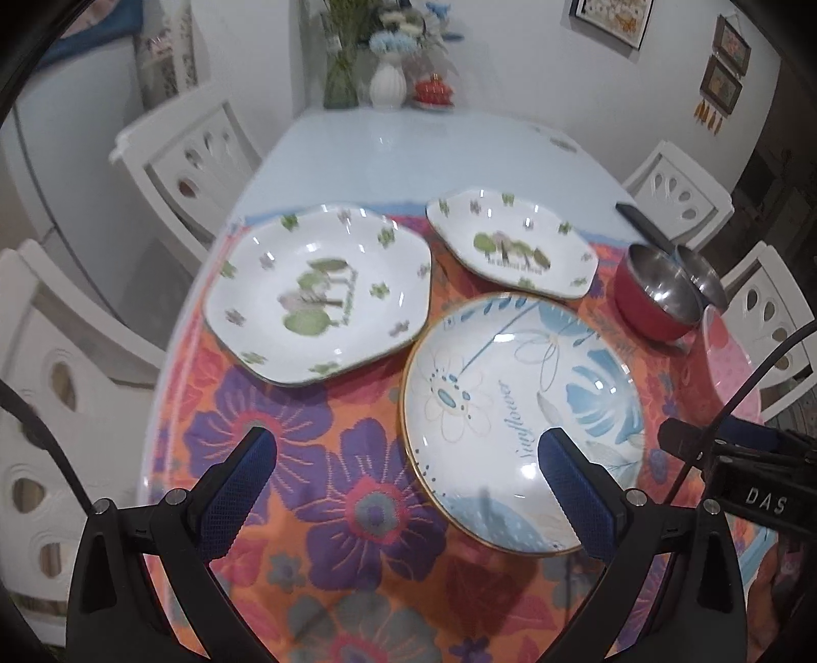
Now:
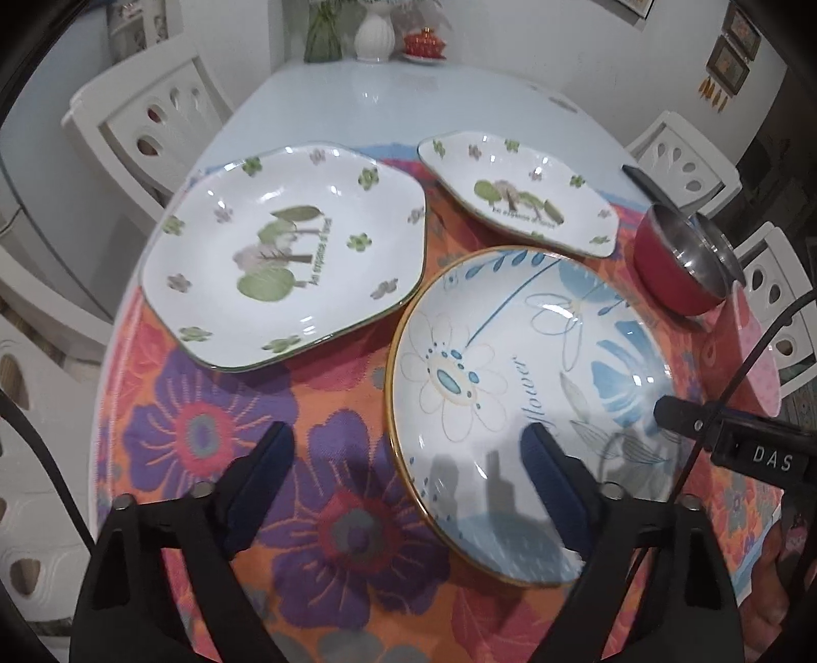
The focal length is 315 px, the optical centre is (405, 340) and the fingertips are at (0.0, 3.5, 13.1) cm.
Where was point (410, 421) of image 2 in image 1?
[417, 426]
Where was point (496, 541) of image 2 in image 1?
[483, 519]
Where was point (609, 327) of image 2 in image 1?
[583, 355]
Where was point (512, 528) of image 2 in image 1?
[495, 510]
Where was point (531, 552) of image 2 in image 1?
[511, 529]
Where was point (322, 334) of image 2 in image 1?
[352, 361]
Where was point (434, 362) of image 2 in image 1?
[436, 383]
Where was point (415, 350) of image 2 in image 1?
[422, 374]
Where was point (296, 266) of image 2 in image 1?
[330, 309]
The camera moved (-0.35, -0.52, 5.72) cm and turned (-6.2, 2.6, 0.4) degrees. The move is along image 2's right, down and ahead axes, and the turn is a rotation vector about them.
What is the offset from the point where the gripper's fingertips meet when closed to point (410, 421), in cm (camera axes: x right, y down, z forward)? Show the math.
Match in image 1: (417, 426)
Lens distortion: small
Corrected for the turn = (417, 426) rotated by (6.2, -2.6, -0.4) degrees = (403, 390)
Parallax in y = 390 − 421 = -31 px
Pixels from centre = 390 − 340 = 50 px
Depth = (focal length × move down − pixels from centre × move ahead) ÷ parallax = (315 × (-0.52) − 50 × 5.72) ÷ (-31) = (-163.8 − 286) ÷ (-31) = -449.8 ÷ (-31) = 14.5 cm
Right of the camera = (x − centre x) × depth ÷ focal length = (410 − 405) × 14.5 ÷ 315 = 0.2 cm
Down from the camera = (y − centre y) × depth ÷ focal length = (421 − 340) × 14.5 ÷ 315 = 3.7 cm
From the fingertips = (right, down, depth) − fingertips = (0.2, 3.7, 14.5) − (0.0, 3.5, 13.1) = (0.2, 0.2, 1.4) cm
Would the fingertips close on that exact spot? maybe
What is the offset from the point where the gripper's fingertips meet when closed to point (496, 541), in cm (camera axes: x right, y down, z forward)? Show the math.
Match in image 1: (483, 519)
Lens distortion: too large to triangulate
Depth by eye ≈ 12.1 cm
Right of the camera ≈ 4.2 cm
Down from the camera ≈ 9.4 cm
From the fingertips = (right, down, depth) − fingertips = (4.2, 9.4, 12.1) − (0.0, 3.5, 13.1) = (4.2, 5.9, -1.0) cm
Would the fingertips close on that exact spot? no
